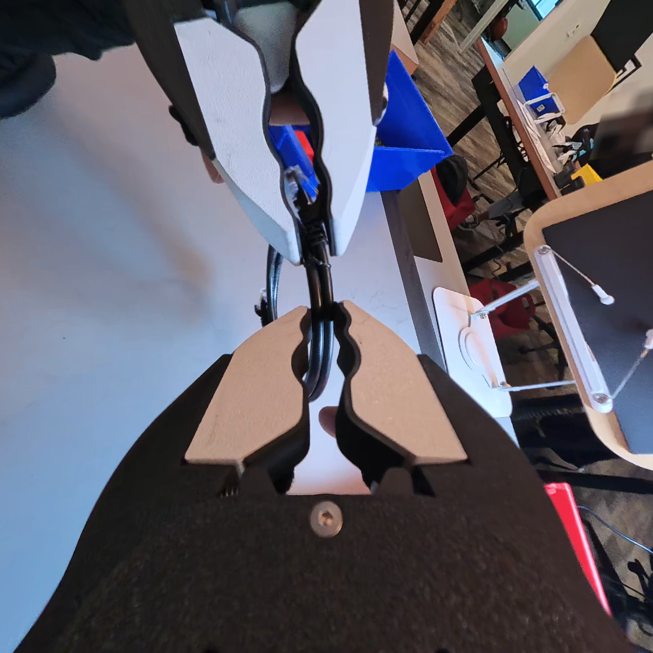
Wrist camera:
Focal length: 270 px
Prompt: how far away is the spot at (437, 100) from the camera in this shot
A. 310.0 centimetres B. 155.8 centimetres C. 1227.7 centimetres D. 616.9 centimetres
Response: A. 310.0 centimetres

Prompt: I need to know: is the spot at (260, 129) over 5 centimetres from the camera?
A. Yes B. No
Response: A. Yes

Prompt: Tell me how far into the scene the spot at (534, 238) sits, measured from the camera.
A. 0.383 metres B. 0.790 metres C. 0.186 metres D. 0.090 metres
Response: A. 0.383 metres

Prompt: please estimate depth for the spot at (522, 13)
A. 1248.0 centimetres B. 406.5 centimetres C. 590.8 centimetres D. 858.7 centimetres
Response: B. 406.5 centimetres

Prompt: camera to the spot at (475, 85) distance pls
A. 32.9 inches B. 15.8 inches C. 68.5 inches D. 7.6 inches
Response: C. 68.5 inches

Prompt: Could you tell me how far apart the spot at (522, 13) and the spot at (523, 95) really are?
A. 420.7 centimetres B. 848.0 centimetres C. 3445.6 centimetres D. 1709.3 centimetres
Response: A. 420.7 centimetres

